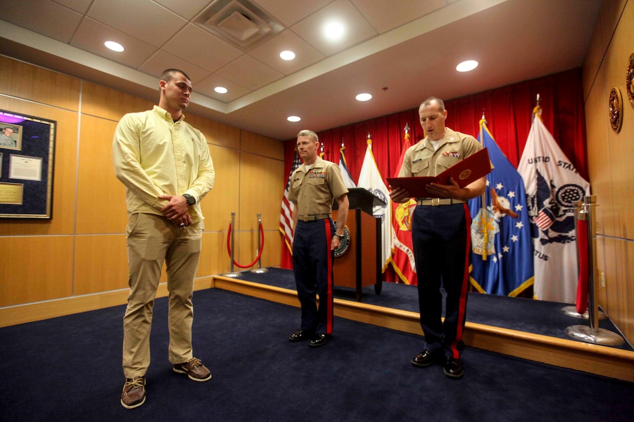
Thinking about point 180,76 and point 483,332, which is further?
point 483,332

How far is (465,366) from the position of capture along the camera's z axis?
1.77m

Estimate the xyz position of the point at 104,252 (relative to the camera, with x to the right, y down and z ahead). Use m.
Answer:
(-2.52, 0.50, 3.42)

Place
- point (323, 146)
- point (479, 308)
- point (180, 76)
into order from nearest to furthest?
point (180, 76)
point (479, 308)
point (323, 146)

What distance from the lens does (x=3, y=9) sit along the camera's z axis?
2.41m

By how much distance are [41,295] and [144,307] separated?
2.45 m

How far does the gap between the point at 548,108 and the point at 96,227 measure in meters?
5.32

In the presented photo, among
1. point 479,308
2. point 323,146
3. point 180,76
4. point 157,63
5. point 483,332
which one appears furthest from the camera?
point 323,146

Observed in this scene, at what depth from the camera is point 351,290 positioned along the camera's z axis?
10.6 ft

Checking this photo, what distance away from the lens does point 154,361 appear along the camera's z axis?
1.86 m

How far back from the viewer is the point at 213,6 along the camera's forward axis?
7.84 feet

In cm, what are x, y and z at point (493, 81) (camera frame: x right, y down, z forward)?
(205, -151, 336)

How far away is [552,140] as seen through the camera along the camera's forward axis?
3.05 m

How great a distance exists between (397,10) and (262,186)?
3640mm

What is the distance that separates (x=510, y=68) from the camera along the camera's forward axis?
309 centimetres

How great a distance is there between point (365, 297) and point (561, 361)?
160 cm

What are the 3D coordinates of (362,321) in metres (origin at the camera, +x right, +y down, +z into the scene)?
(0.42, 1.01, 2.65)

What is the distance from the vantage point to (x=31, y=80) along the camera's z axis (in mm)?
2969

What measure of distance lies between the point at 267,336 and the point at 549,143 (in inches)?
135

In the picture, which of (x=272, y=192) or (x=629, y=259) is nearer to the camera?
(x=629, y=259)

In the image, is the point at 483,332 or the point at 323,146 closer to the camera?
the point at 483,332

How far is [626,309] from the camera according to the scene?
1.84 meters

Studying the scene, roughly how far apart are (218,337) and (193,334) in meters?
0.22
